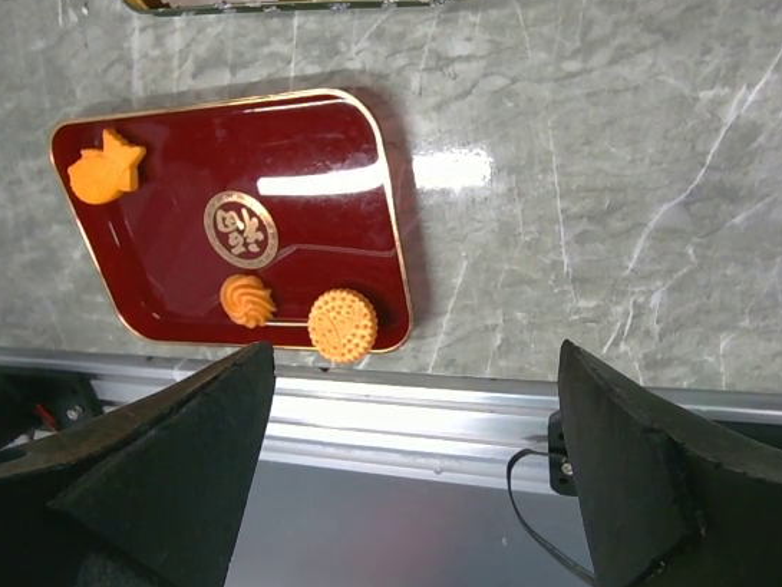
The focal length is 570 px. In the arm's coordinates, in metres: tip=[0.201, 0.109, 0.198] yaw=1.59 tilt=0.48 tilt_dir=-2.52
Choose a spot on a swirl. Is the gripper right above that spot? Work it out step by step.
Swirl: at (250, 299)
Spot straight below the gripper: (525, 166)
Gap right in the image ≈ -0.181 m
Gap up in the image ≈ -0.103 m
Image right, in the arm's axes = (cos(yaw), sin(yaw)) = (cos(1.59), sin(1.59)) = (-0.019, 1.000)
Image up, in the arm's axes = (-sin(yaw), cos(yaw)) = (-1.000, -0.019)
Move = gap right · image right + gap up · image up = -0.181 · (-0.019, 1.000) + (-0.103) · (-1.000, -0.019) = (0.106, -0.179) m
Target = tip + move = (0.201, 0.109) + (0.106, -0.179) = (0.307, -0.070) m
Length of the move = √(0.106² + (-0.179)²) = 0.208 m
Lined up (within 0.02 m)? 0.208 ≥ 0.02, so no
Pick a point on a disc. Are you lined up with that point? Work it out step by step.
Disc: at (243, 228)
Spot straight below the gripper: (525, 166)
Gap right in the image ≈ -0.184 m
Gap up in the image ≈ -0.054 m
Image right, in the arm's axes = (cos(yaw), sin(yaw)) = (cos(1.59), sin(1.59)) = (-0.019, 1.000)
Image up, in the arm's axes = (-sin(yaw), cos(yaw)) = (-1.000, -0.019)
Move = gap right · image right + gap up · image up = -0.184 · (-0.019, 1.000) + (-0.054) · (-1.000, -0.019) = (0.057, -0.183) m
Target = tip + move = (0.201, 0.109) + (0.057, -0.183) = (0.258, -0.074) m
Length of the move = √(0.057² + (-0.183)²) = 0.192 m
Lined up (within 0.02 m)? 0.192 ≥ 0.02, so no
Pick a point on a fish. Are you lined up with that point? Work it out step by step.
Fish: at (106, 168)
Spot straight below the gripper: (525, 166)
Gap right in the image ≈ -0.271 m
Gap up in the image ≈ -0.016 m
Image right, in the arm's axes = (cos(yaw), sin(yaw)) = (cos(1.59), sin(1.59)) = (-0.019, 1.000)
Image up, in the arm's axes = (-sin(yaw), cos(yaw)) = (-1.000, -0.019)
Move = gap right · image right + gap up · image up = -0.271 · (-0.019, 1.000) + (-0.016) · (-1.000, -0.019) = (0.021, -0.271) m
Target = tip + move = (0.201, 0.109) + (0.021, -0.271) = (0.222, -0.162) m
Length of the move = √(0.021² + (-0.271)²) = 0.272 m
Lined up (within 0.02 m)? 0.272 ≥ 0.02, so no
